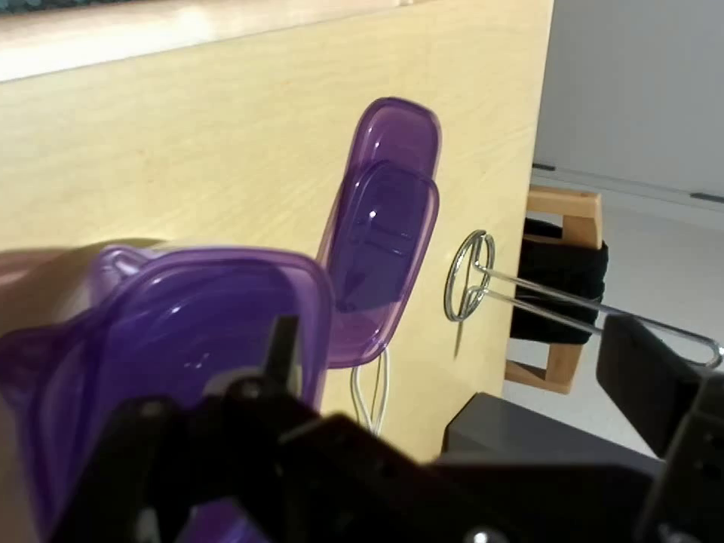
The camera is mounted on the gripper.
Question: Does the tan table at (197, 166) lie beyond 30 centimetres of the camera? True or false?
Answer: true

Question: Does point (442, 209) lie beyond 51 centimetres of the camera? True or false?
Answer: true

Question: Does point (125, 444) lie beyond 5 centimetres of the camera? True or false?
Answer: true

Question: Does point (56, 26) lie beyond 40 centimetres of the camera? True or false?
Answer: false

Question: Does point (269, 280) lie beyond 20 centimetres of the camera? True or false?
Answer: true

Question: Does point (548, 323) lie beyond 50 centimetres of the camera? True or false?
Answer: true

